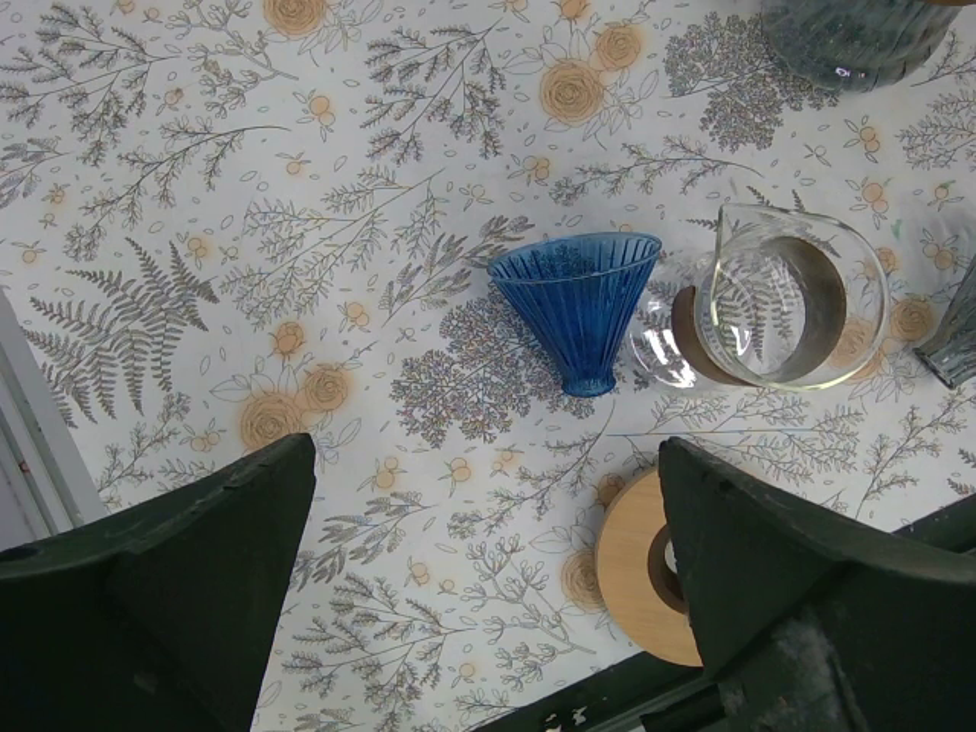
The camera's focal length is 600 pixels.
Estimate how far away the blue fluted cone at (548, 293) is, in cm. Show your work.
True span ≈ 7.8 cm
Edge pixels: (490, 274), (628, 321)
Apparent span = √((628 - 490)² + (321 - 274)²) = 146 px
Depth = focal length · true span / apparent span = 600 · 7.8 / 146 = 32.1 cm
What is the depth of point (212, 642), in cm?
9.5
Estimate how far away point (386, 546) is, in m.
0.370
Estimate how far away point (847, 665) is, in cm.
7.0
